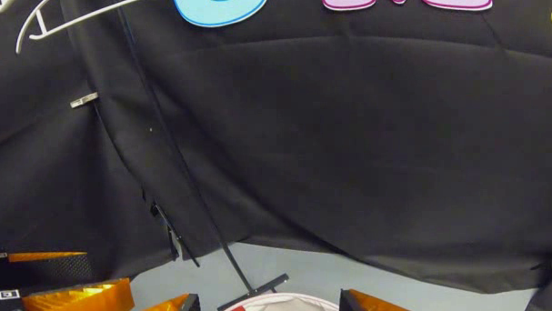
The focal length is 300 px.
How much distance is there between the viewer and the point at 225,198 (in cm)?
107.0

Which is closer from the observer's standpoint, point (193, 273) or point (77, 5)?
point (77, 5)

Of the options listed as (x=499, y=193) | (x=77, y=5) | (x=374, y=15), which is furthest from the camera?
(x=77, y=5)

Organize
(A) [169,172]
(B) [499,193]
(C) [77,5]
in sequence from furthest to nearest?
1. (A) [169,172]
2. (C) [77,5]
3. (B) [499,193]

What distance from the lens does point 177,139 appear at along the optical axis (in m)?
0.936

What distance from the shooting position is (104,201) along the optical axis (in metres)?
1.013

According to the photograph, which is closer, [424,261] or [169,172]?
[424,261]

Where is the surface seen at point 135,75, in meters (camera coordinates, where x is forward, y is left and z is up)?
(0.828, 0.453, 0.299)

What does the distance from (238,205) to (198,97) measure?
0.495 metres

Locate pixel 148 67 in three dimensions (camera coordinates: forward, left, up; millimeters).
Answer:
(775, 379, 304)

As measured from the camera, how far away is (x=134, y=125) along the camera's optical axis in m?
0.973

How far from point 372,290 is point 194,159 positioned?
832 millimetres

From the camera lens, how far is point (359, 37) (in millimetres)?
536

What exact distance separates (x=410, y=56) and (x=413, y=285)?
0.885 m

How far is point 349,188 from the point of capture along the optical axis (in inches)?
31.00

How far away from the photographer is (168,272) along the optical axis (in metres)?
1.230

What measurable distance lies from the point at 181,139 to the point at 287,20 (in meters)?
0.569

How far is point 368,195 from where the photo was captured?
773mm

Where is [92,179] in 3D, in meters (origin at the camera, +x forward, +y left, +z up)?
(0.953, 0.708, -0.099)

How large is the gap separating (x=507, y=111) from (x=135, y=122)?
3.687ft

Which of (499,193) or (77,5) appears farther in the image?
(77,5)

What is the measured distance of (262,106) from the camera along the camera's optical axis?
74.0 centimetres

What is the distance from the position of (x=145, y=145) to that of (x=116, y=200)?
31.5 cm
